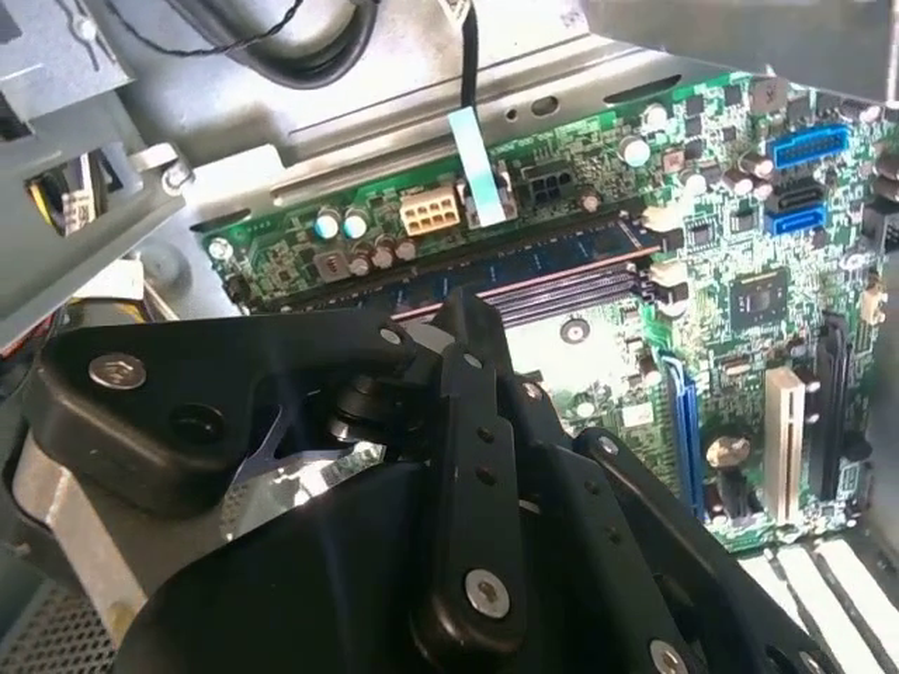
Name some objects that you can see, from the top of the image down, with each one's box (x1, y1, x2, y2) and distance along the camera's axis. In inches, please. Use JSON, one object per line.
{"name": "black cable", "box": [104, 0, 379, 90], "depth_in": 7.0}
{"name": "black cable", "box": [461, 3, 479, 108], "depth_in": 6.6}
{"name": "green motherboard", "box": [198, 73, 899, 552], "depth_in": 8.2}
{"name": "black cable", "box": [88, 150, 110, 218], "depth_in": 7.3}
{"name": "black cable", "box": [37, 167, 70, 216], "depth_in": 6.5}

